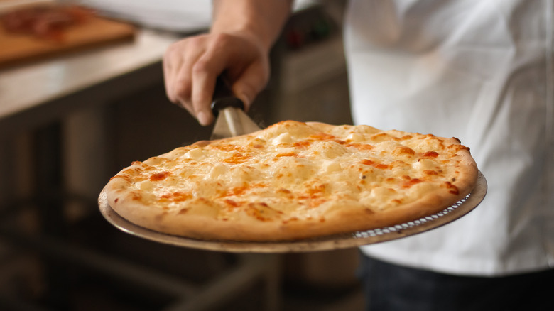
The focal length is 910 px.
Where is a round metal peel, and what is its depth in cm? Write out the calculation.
Pixel: (308, 243)
Edges: (115, 226), (481, 200)
Span in the image = √((481 − 115)² + (226 − 200)²) = 367 px
Actual span ≈ 29.3 cm
Distance from the camera = focal length × actual span ÷ span in the image = 910 × 29.3 ÷ 367 = 72.7 cm
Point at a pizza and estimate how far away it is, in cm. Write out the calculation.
Pixel: (292, 183)
Edges: (108, 197), (477, 172)
Span in the image = √((477 − 108)² + (197 − 172)²) = 370 px
Actual span ≈ 31.8 cm
Distance from the camera = focal length × actual span ÷ span in the image = 910 × 31.8 ÷ 370 = 78.2 cm
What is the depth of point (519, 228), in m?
1.136
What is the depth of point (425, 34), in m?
1.155
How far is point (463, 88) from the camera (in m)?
1.135
